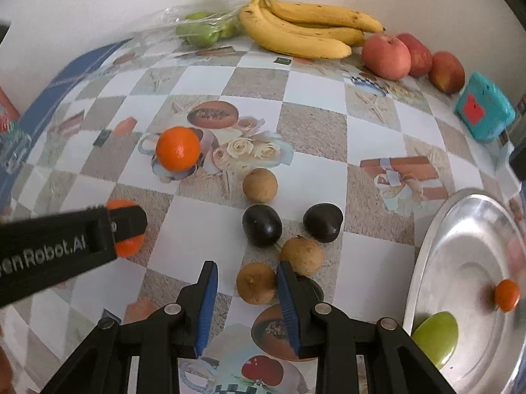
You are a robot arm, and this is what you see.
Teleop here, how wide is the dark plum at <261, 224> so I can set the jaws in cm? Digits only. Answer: 2.4
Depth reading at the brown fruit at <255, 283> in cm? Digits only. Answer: 12.3
